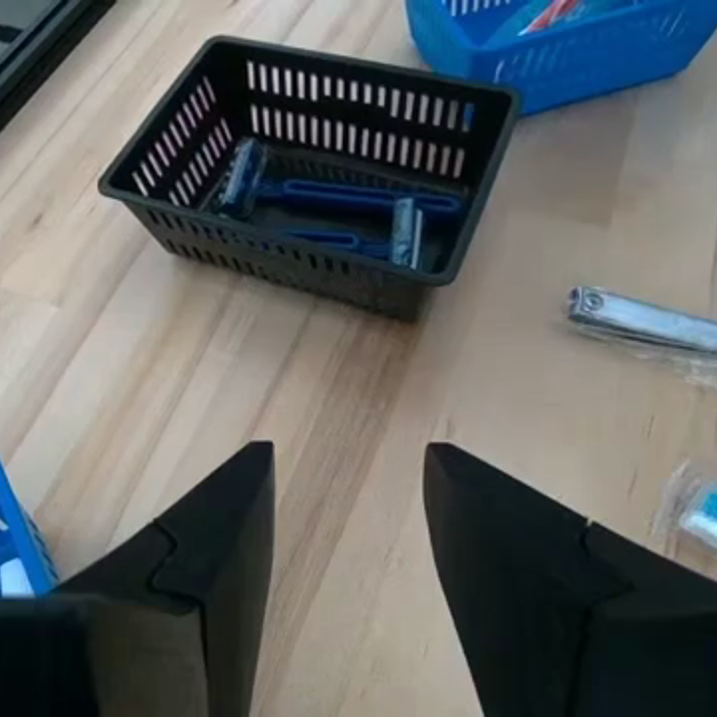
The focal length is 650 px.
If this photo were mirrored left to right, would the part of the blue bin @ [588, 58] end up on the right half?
no
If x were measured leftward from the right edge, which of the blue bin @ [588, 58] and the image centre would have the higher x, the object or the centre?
the centre
